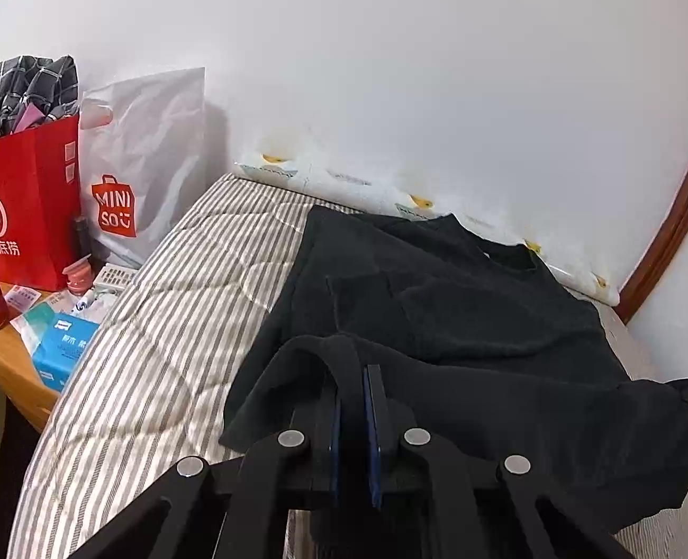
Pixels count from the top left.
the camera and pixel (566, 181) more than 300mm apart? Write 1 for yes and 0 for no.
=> 1
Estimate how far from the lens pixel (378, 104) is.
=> Around 454mm
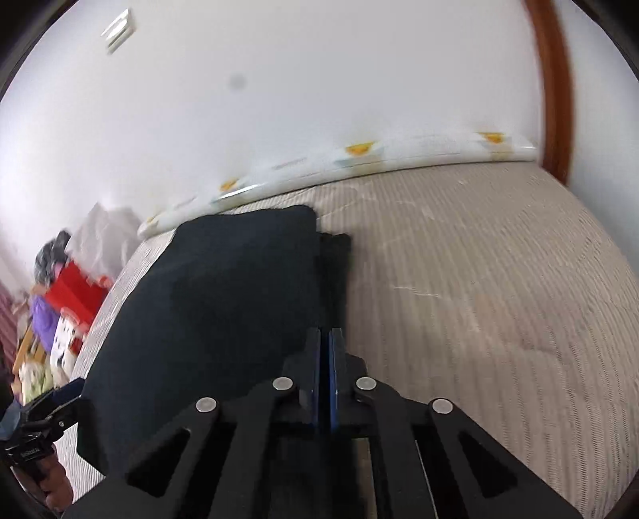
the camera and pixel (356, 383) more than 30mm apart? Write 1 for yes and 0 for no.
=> 1
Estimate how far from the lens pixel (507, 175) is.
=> Around 279mm
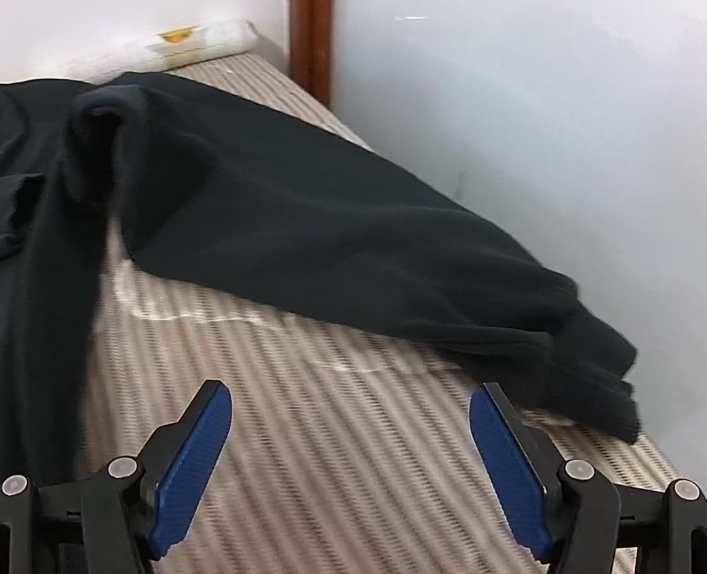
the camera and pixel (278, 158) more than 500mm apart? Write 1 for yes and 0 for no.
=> 0
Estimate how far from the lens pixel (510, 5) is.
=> Around 250mm
